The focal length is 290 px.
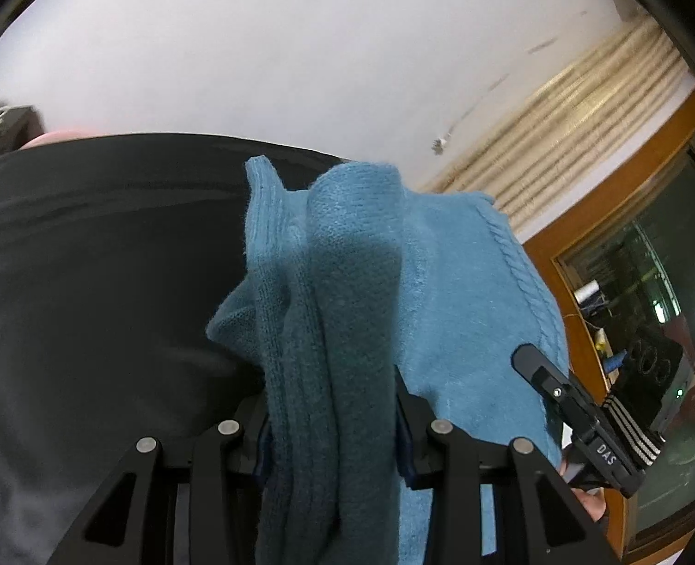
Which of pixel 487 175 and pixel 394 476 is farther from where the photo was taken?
pixel 487 175

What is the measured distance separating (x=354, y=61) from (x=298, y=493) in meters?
0.815

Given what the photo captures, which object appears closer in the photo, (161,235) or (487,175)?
(161,235)

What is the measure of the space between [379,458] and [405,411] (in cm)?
1.8

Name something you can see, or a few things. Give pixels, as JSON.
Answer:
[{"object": "blue knit sweater", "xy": [454, 272]}]

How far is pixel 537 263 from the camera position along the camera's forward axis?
33.50 inches

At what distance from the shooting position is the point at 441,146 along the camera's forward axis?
90.2 centimetres

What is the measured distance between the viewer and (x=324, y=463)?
7.5cm

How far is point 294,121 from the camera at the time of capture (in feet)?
2.271

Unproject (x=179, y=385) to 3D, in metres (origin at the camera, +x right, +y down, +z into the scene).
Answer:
(-0.094, 0.057, 0.131)

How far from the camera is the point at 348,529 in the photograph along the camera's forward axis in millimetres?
71

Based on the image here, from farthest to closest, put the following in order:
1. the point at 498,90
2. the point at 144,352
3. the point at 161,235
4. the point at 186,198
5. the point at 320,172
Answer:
the point at 498,90 → the point at 320,172 → the point at 186,198 → the point at 161,235 → the point at 144,352

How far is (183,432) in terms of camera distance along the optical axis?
4.64 inches

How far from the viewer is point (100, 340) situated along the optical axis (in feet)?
0.363

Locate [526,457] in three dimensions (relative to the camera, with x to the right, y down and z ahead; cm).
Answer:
(5.2, 4.8, 5.7)

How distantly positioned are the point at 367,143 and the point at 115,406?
35.98 inches

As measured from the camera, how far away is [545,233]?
828 millimetres

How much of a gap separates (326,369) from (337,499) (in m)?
0.048
